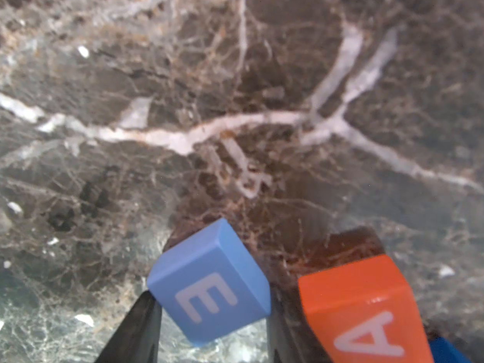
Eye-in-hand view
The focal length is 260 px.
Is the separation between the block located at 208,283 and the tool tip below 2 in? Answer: Yes.
